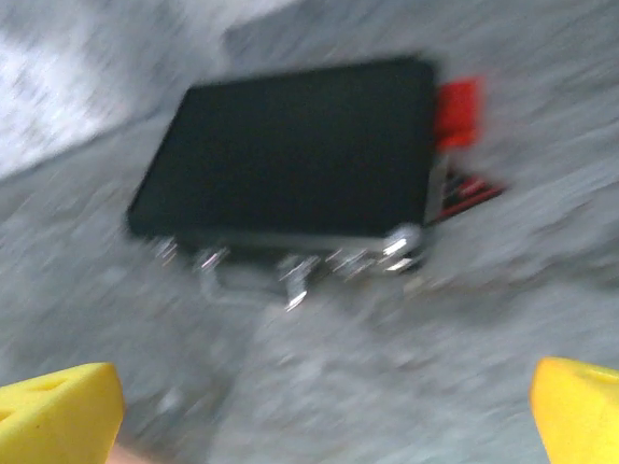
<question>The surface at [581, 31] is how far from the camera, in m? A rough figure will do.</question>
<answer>Approximately 0.40 meters</answer>
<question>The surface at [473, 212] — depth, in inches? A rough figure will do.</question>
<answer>Approximately 14 inches</answer>
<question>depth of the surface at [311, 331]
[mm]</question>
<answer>Approximately 358 millimeters</answer>
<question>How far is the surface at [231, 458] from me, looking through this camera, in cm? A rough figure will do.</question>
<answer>Approximately 33 centimeters</answer>
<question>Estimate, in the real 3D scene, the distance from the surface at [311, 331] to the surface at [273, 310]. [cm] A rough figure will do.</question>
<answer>Approximately 4 centimeters</answer>
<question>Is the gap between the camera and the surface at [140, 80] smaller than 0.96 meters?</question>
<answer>Yep</answer>
